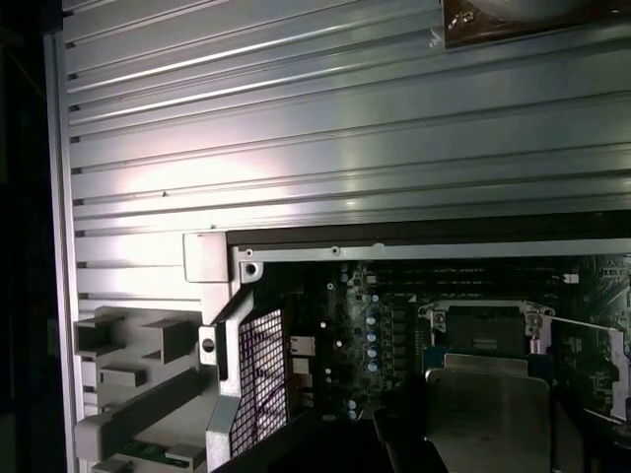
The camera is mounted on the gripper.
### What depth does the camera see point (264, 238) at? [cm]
about 20.8 cm

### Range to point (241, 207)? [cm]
about 39.1 cm

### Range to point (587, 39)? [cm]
about 29.2 cm

